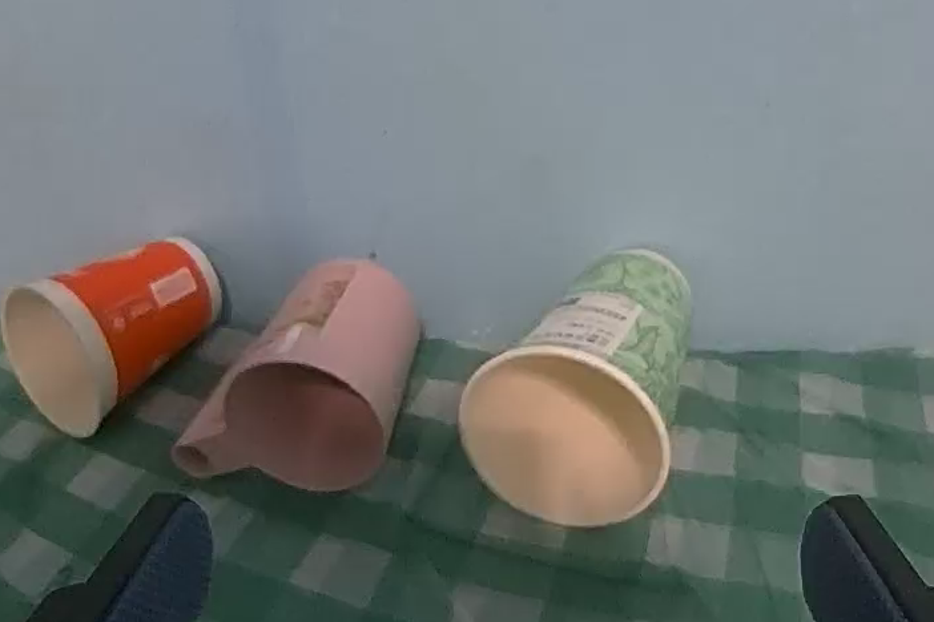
Does the pink cup at pixel (x=309, y=407) fit in 120 mm of space side to side? Return a boolean.

True

Give the true size of the pink cup at pixel (x=309, y=407) along its longest axis. Give it in millimeters. Number only.

112

Can you estimate how far the pink cup at pixel (x=309, y=407) is from the green paper cup at pixel (x=567, y=419) (millimeters)? Number only.

121

